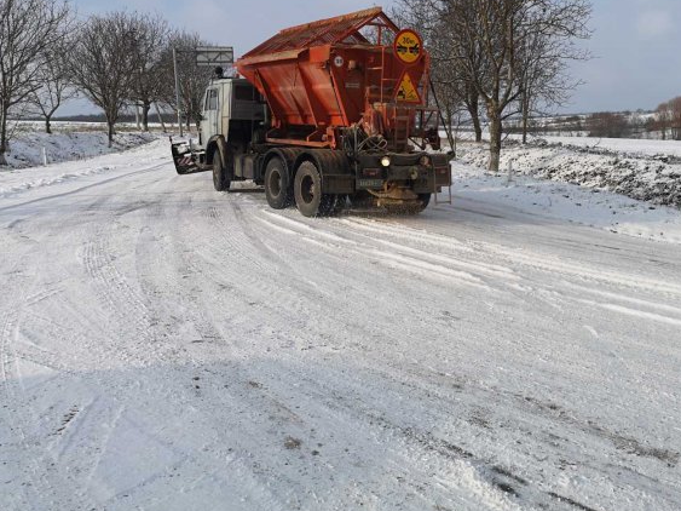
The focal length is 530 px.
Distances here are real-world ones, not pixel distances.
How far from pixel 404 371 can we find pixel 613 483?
1463mm

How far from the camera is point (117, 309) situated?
4838mm

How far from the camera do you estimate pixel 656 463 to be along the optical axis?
8.47 feet

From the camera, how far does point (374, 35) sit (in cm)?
970

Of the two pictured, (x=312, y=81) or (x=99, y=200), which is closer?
(x=312, y=81)

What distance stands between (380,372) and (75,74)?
44152 millimetres

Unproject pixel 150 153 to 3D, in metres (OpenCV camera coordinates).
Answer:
(-10.40, -5.65, 29.88)

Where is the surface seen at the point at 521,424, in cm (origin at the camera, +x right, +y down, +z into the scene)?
(101, 94, 295)

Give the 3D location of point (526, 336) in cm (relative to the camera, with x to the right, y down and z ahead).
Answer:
(148, 64, 417)

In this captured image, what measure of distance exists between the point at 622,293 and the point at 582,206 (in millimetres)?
6513

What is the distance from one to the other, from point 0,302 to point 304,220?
4947mm

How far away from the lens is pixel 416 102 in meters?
9.25

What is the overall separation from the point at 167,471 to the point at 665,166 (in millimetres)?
14464

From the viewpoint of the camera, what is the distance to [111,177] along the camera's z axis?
16891 mm

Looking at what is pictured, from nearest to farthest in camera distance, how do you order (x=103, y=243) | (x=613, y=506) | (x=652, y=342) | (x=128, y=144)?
1. (x=613, y=506)
2. (x=652, y=342)
3. (x=103, y=243)
4. (x=128, y=144)

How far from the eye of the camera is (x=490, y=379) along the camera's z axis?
11.4ft

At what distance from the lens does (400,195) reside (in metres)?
9.22

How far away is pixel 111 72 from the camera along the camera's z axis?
38.8m

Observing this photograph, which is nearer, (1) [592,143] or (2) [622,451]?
(2) [622,451]

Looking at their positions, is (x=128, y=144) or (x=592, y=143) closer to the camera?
(x=592, y=143)

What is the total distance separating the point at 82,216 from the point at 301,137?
4.37m

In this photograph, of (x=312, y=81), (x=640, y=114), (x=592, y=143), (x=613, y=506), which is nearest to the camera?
(x=613, y=506)

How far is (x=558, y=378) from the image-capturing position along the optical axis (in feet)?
11.4
